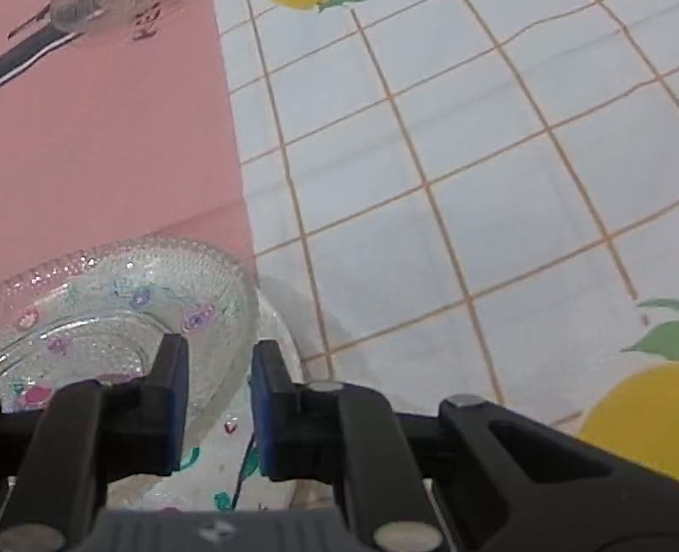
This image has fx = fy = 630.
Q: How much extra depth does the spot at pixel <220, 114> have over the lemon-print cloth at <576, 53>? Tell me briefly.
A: 6.0 centimetres farther.
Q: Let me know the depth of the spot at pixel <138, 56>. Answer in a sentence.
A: It's 33.0 centimetres away.
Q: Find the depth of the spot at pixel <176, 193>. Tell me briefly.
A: Around 26.9 centimetres.
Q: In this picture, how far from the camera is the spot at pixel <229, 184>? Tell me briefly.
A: Roughly 25.9 centimetres.
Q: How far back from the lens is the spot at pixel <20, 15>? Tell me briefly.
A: About 43.8 centimetres.
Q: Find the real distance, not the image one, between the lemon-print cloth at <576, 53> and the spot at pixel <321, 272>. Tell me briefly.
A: Close to 12.6 centimetres.
